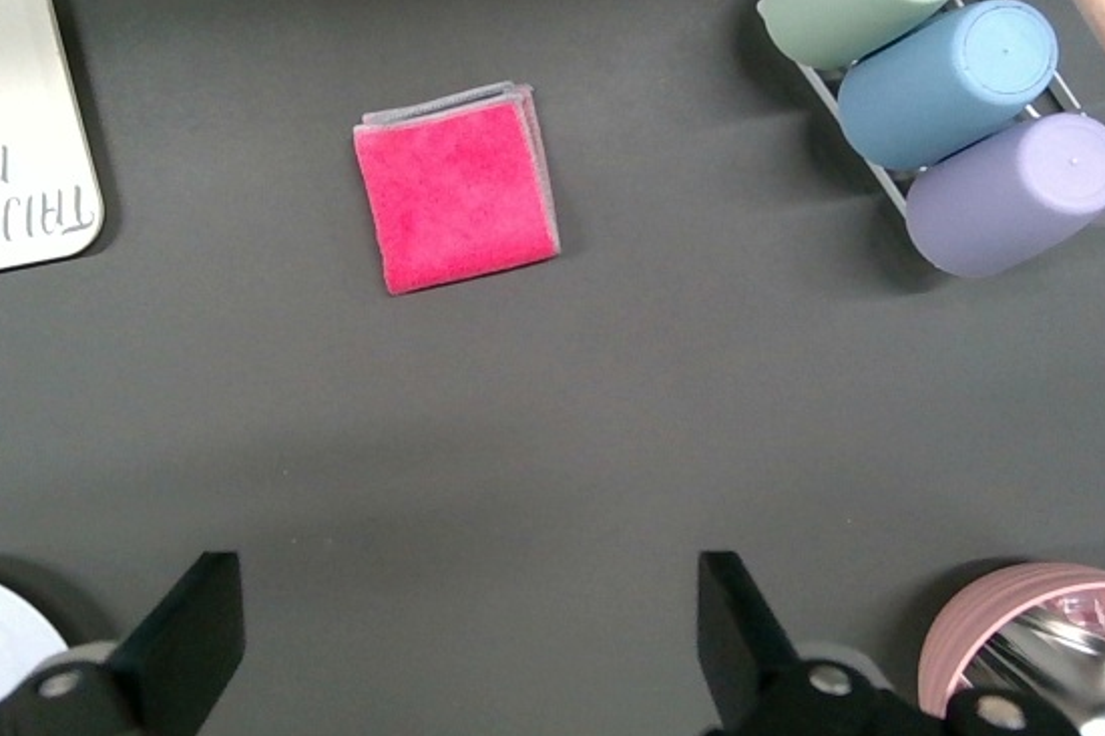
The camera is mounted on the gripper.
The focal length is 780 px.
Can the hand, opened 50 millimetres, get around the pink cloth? nope
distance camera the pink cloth Roughly 518 millimetres.
